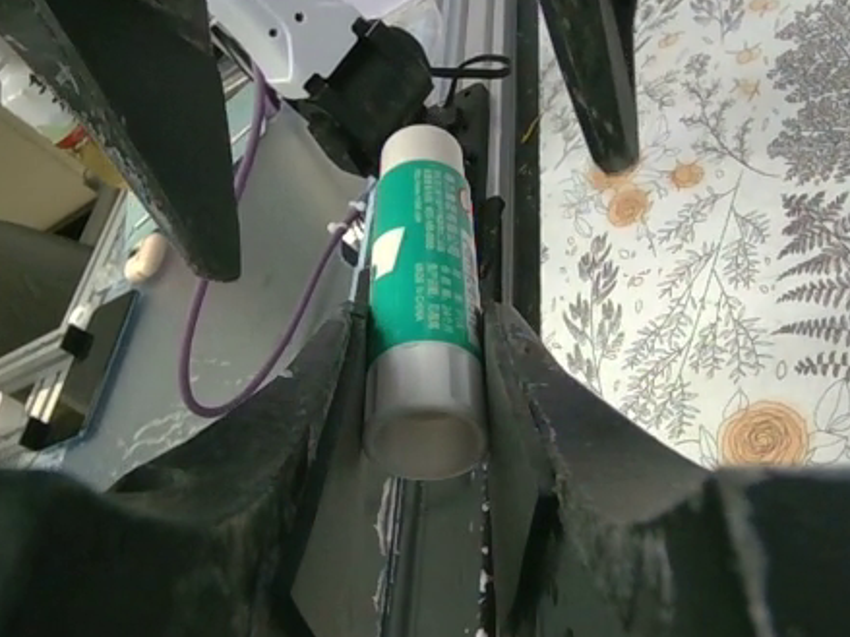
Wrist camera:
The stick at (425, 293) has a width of two centimetres.
